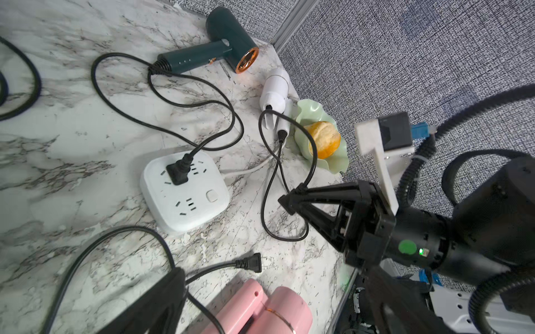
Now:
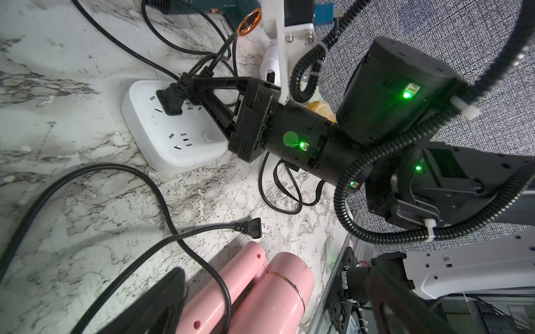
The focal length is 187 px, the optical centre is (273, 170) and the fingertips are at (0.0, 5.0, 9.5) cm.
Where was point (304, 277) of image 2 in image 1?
[299, 314]
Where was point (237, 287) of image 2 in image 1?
[234, 327]
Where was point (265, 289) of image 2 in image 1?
[262, 327]
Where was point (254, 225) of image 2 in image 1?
[254, 261]
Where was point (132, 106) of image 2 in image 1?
[146, 184]
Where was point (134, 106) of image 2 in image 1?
[147, 184]
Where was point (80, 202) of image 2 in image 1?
[102, 264]
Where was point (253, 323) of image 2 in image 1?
out of view
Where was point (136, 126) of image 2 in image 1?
[149, 199]
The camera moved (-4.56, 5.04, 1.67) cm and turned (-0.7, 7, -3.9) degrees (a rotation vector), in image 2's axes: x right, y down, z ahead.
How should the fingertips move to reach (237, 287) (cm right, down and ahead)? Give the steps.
In image 1: (234, 327)
Lens distortion: small
Without the rotation = (234, 327) rotated by (0.7, -7, 3.9) degrees = (199, 325)
Parallax in x = 199 − 237 = -38 px
Pixels from centre = 199 − 273 = -74 px
Depth = (focal length × move right − pixels from centre × move ahead) / parallax = (187 × (-4.56) − (-74) × 1.67) / (-38) = (-852.72 − (-123.58)) / (-38) = -729.14 / (-38) = 19.2 cm
Right of the camera ≈ -3.7 cm
Down from the camera ≈ 11.3 cm
Offset = (right, down, depth) − fingertips = (-3.7, 11.3, 19.2) − (0.0, 5.0, 9.5) = (-3.7, 6.3, 9.7) cm
Would closing now pinch that exact spot? no
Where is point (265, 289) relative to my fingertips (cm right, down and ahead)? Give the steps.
In image 1: (262, 327)
Lens distortion: small
Without the rotation = (262, 327) rotated by (0.7, -7, 3.9) degrees = (228, 324)
Parallax in x = 228 − 265 = -37 px
Pixels from centre = 228 − 273 = -45 px
Depth = (focal length × move right − pixels from centre × move ahead) / parallax = (187 × (-4.56) − (-45) × 1.67) / (-37) = (-852.72 − (-75.15)) / (-37) = -777.57 / (-37) = 21.0 cm
Right of the camera ≈ -0.9 cm
Down from the camera ≈ 12.5 cm
Offset = (right, down, depth) − fingertips = (-0.9, 12.5, 21.0) − (0.0, 5.0, 9.5) = (-0.9, 7.5, 11.5) cm
Would closing now pinch that exact spot? no
